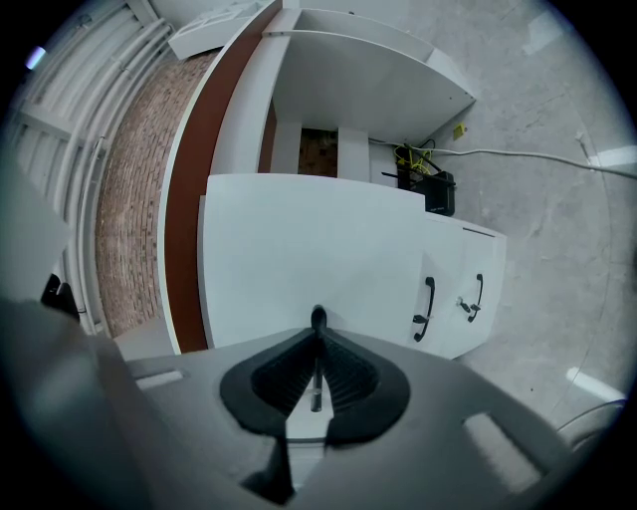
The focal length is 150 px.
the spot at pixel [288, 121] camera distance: 513 millimetres
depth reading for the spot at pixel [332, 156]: 623 millimetres
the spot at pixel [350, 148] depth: 563 millimetres
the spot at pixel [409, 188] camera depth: 648 millimetres
